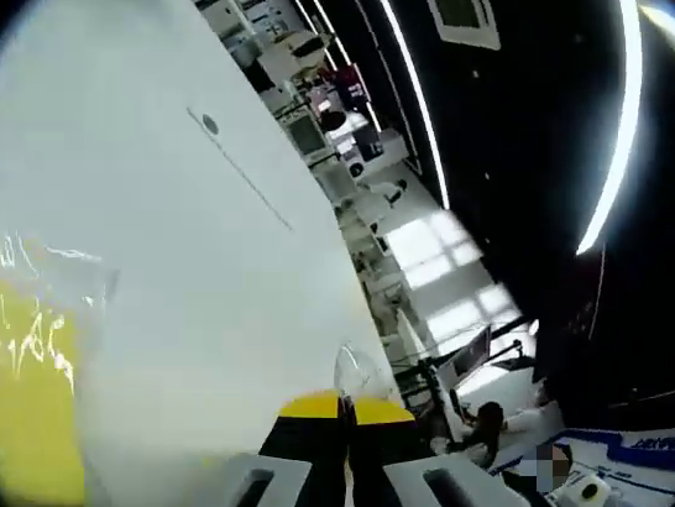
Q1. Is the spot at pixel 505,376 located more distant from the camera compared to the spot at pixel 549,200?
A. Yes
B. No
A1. A

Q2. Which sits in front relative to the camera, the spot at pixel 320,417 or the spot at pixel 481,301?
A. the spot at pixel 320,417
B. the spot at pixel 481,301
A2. A

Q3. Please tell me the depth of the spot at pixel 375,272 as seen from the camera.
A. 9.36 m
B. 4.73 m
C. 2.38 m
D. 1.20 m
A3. B

